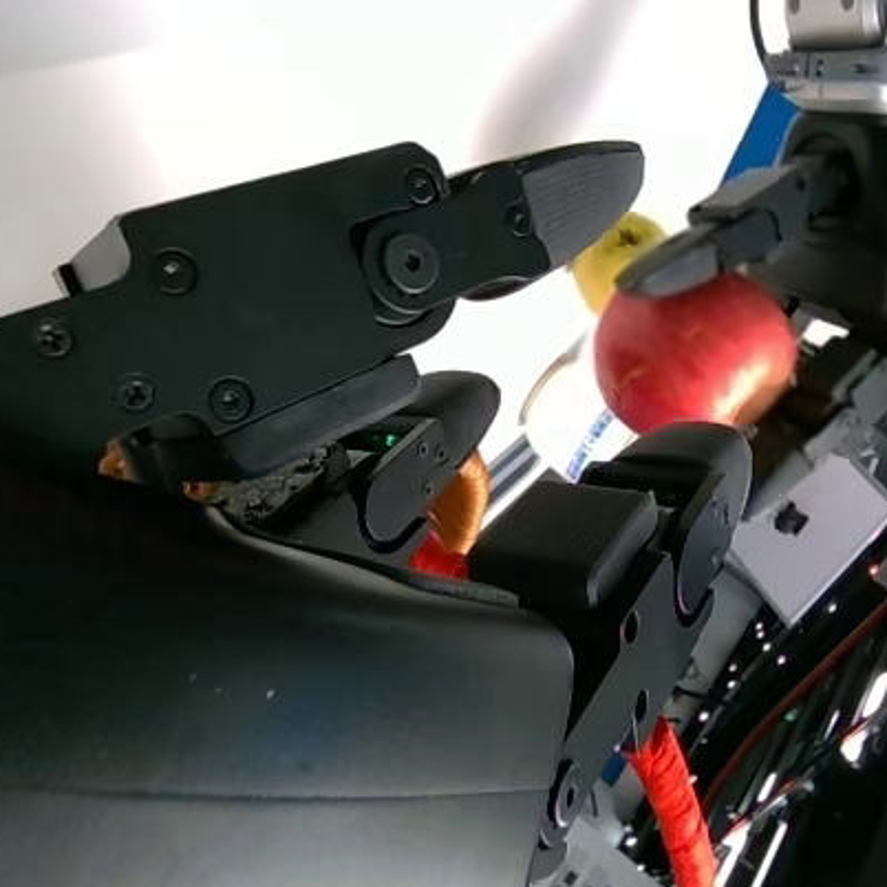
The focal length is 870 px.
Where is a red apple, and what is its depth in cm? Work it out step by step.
Pixel: (707, 354)
Endpoints: (597, 363), (795, 343)
Size in the image = √((795 - 597)² + (363 - 343)²) = 199 px
True size ≈ 7.6 cm
Depth = focal length × true size / size in the image = 870 × 7.6 / 199 = 33.2 cm
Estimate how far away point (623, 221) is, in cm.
48.4
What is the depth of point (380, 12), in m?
0.265
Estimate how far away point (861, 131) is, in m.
0.327
